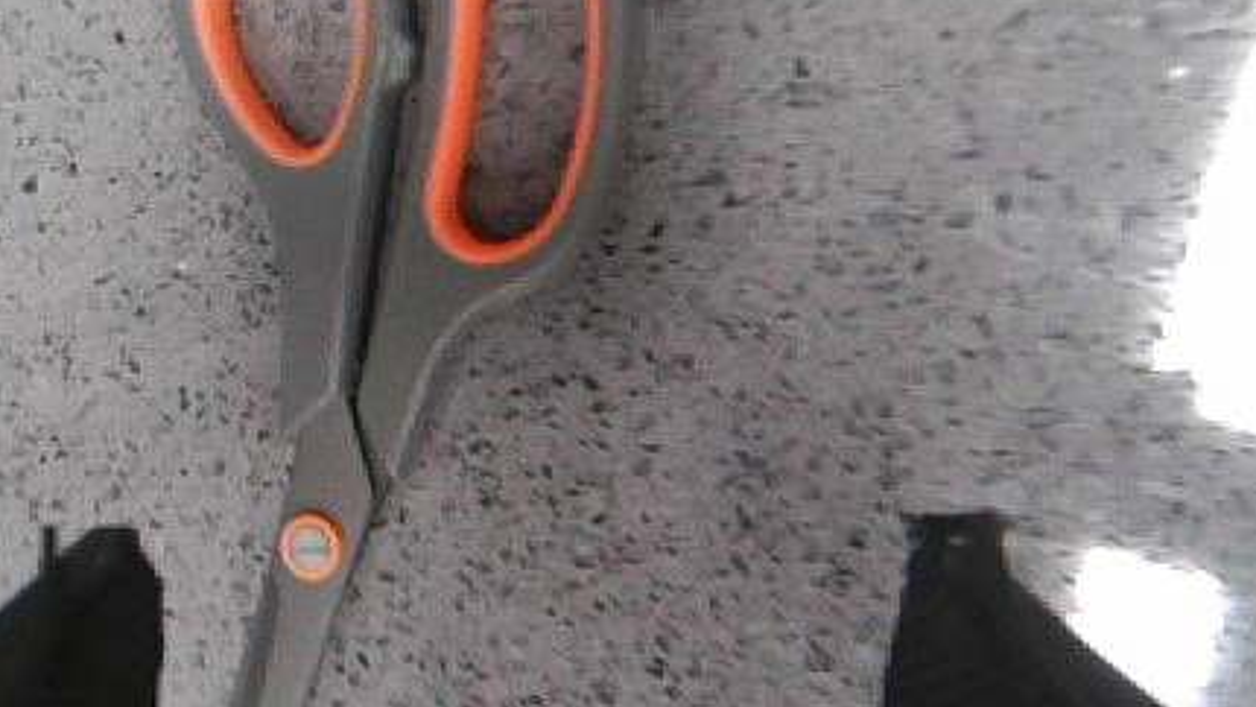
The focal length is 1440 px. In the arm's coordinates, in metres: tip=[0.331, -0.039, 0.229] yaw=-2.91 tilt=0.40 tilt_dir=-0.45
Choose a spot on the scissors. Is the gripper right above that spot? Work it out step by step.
Scissors: pixel (389, 273)
Spot straight below the gripper: (740, 373)
Offset right in the image ≈ -0.055 m
Offset up in the image ≈ 0.013 m
Image right, in the arm's axes = (cos(yaw), sin(yaw)) = (cos(-2.91), sin(-2.91)) = (-0.973, -0.230)
Image up, in the arm's axes = (-sin(yaw), cos(yaw)) = (0.230, -0.973)
Move = offset right * image right + offset up * image up = -0.055 * (-0.973, -0.230) + 0.013 * (0.230, -0.973) = (0.057, 0.000) m
New position = tip + move = (0.331, -0.039) + (0.057, 0.000) = (0.388, -0.039) m
Distance to move = sqrt(0.057^2 + 0.000^2) = 0.057 m
Lined up (within 0.02 m)? 0.057 >= 0.02, so no
